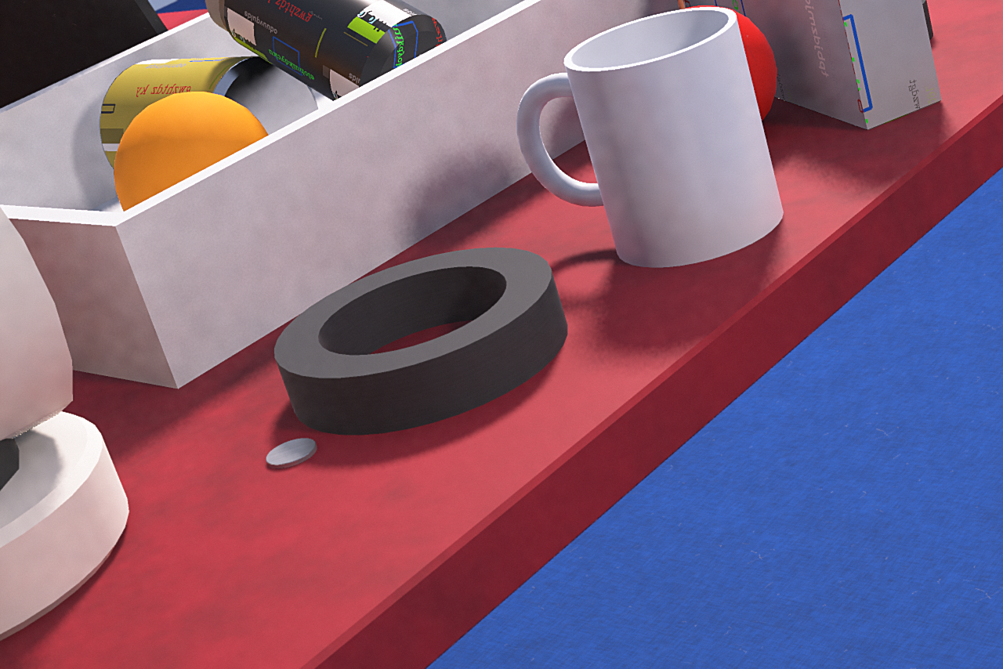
Depth estimate for the coin seen at x=291, y=453, please.
A. 40 centimeters
B. 69 centimeters
B. 69 centimeters
camera to the mug seen at x=664, y=138 distance pls
A. 19 centimeters
B. 37 centimeters
C. 73 centimeters
D. 143 centimeters
C. 73 centimeters
Estimate the true distance between the mug seen at x=664, y=138 and the coin seen at x=291, y=453.
A. 19 centimeters
B. 35 centimeters
C. 10 centimeters
D. 63 centimeters
A. 19 centimeters
Which is nearer to us in this shot, the point at x=937, y=13 or the point at x=537, y=297?
A. the point at x=537, y=297
B. the point at x=937, y=13
A. the point at x=537, y=297
Tell me if the point at x=243, y=363 is nearer to the camera than 160 centimeters.
A. No
B. Yes
B. Yes
Depth to the point at x=336, y=23, please.
A. 378 centimeters
B. 767 centimeters
C. 186 centimeters
D. 91 centimeters
D. 91 centimeters
What's the range from the camera to the point at x=601, y=645?
A. 97 centimeters
B. 193 centimeters
B. 193 centimeters
